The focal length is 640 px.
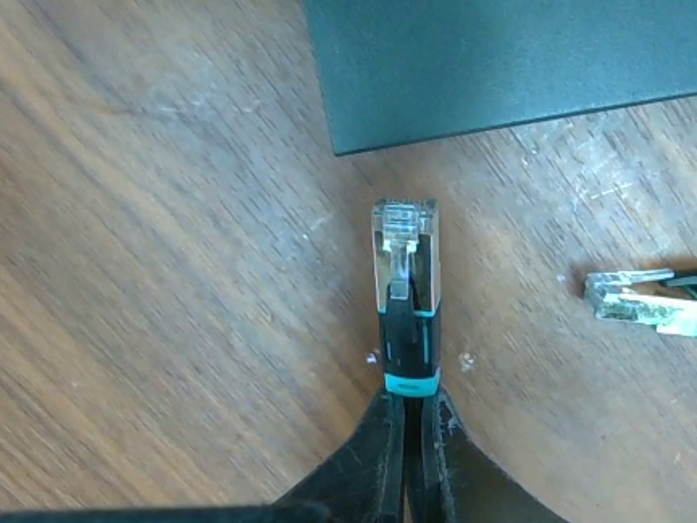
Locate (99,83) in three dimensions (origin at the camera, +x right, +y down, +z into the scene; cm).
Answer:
(-5.1, -3.7, 14.1)

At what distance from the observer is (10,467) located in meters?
0.166

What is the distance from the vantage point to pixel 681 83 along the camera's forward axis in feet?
0.339

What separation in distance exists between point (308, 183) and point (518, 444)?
7.9 centimetres

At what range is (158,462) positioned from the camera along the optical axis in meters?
0.161

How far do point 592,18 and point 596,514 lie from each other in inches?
4.57

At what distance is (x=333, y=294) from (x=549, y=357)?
0.052 metres

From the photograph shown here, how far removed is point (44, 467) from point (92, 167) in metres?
0.078

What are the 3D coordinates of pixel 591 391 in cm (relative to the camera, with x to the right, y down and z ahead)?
(5.7, 3.1, 14.3)

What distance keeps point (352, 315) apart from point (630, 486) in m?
0.082

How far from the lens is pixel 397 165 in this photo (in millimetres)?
137

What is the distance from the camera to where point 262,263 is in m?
0.146

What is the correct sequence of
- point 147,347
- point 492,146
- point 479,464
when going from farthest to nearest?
point 147,347 → point 492,146 → point 479,464

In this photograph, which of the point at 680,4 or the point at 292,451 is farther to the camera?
the point at 292,451

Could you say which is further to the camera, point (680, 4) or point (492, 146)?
point (492, 146)

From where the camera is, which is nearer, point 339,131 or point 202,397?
point 339,131

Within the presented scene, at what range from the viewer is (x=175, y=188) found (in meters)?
0.144

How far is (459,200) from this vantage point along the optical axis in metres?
0.137

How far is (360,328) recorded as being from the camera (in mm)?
146

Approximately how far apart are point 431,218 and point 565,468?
0.256 feet

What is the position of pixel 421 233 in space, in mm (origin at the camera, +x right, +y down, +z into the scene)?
(13, -5, 115)

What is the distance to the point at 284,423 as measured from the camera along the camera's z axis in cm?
15.4

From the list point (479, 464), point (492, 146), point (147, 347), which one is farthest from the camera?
point (147, 347)
